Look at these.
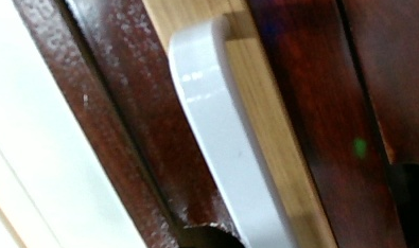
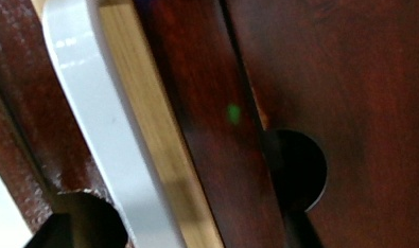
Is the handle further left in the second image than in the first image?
yes
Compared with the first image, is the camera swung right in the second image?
yes
